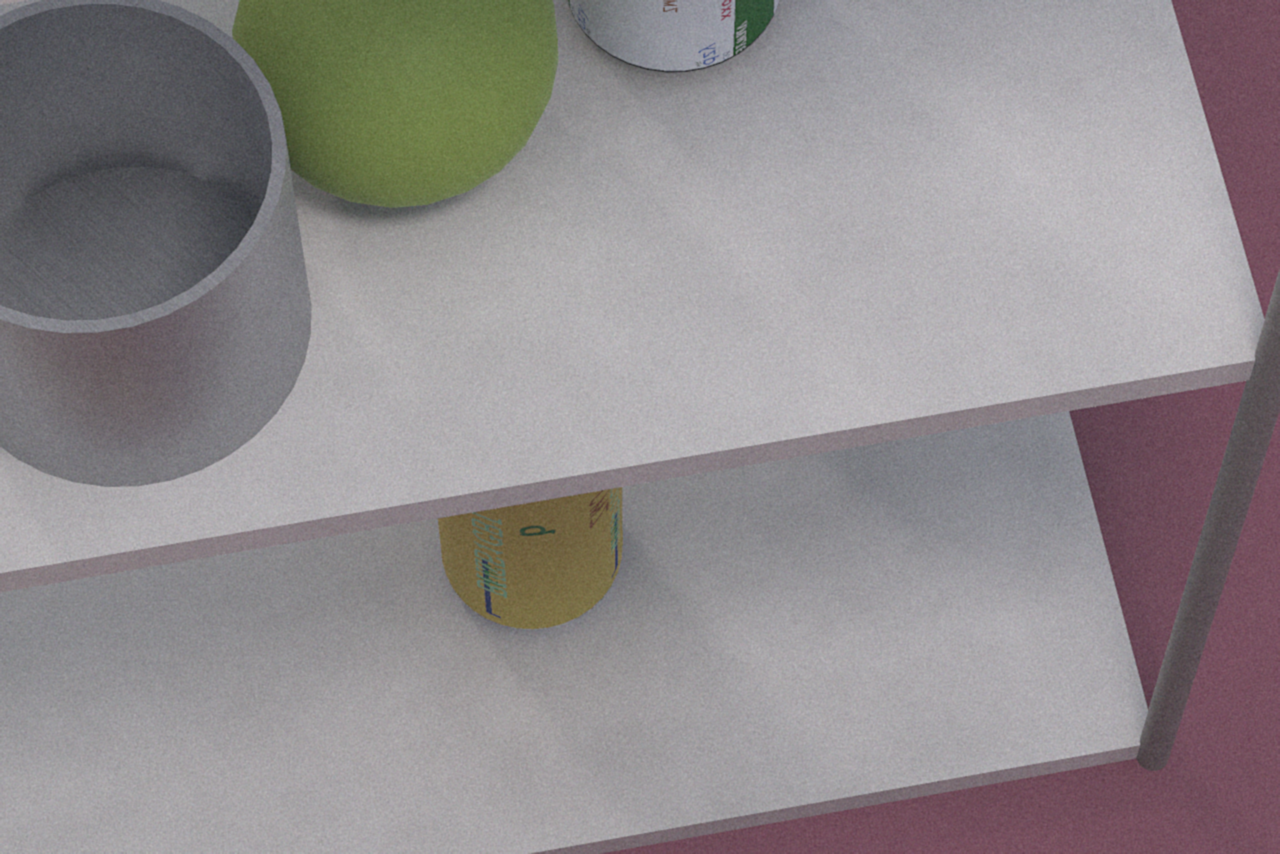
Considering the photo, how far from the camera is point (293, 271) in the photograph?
89.8 centimetres

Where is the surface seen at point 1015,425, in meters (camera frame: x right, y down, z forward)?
(0.112, 0.000, 1.193)

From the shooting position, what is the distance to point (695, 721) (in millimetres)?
1151

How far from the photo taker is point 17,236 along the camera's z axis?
94.3 centimetres

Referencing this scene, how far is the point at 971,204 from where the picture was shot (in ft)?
3.123

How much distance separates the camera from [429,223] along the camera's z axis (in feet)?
3.115

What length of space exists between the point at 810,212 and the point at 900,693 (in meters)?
0.243

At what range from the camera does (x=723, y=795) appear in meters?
1.141

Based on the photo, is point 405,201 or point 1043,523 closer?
point 405,201

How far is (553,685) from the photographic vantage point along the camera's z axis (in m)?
1.156

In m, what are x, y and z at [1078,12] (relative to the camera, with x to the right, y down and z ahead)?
(0.107, -0.101, 0.976)

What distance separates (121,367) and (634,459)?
0.126m

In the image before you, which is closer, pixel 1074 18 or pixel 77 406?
pixel 77 406

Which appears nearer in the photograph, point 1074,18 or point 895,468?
point 1074,18

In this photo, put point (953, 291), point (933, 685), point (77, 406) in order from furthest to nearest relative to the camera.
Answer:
1. point (933, 685)
2. point (953, 291)
3. point (77, 406)

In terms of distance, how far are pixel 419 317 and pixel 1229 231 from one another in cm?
19.3

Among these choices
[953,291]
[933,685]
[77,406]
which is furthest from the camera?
[933,685]

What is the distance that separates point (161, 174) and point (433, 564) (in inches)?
9.82

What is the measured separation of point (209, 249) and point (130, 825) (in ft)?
0.829

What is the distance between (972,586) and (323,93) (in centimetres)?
34.1

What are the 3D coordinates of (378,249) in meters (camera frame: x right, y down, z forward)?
(-0.062, -0.042, 0.946)

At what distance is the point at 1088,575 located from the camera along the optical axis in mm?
1171

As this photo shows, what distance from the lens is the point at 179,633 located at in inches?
45.79
